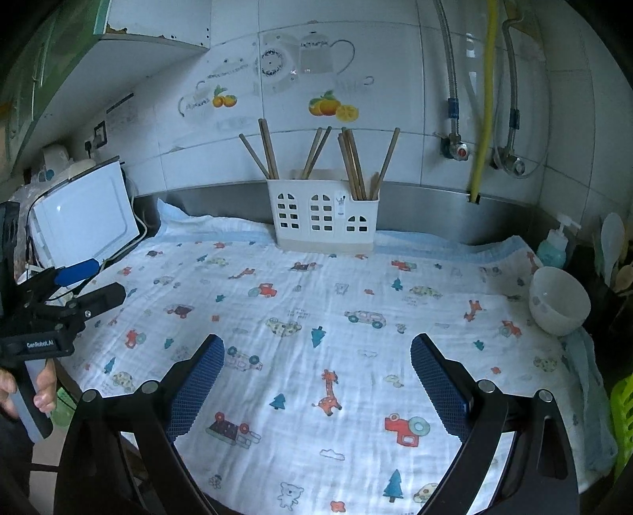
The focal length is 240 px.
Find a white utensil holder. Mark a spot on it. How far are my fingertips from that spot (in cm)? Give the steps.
Where the fingertips would meet: pixel (317, 336), depth ~ 12.9 cm
White utensil holder: pixel (317, 215), depth ~ 41.4 cm
Forward = object depth - fingertip depth = 41.4 - 12.9 = 28.5 cm
Right of the fingertips ~ 0.2 cm
Down from the fingertips ~ -13.0 cm
Straight-line distance = sqrt(forward**2 + right**2 + down**2) = sqrt(28.5**2 + 0.2**2 + (-13.0)**2) = 31.3 cm
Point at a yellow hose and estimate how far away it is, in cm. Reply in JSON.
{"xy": [478, 179], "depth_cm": 40.0}
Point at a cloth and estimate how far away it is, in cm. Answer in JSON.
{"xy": [317, 415], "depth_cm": 20.8}
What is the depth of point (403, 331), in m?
0.29
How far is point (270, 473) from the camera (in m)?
0.16
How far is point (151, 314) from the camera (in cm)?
32.9
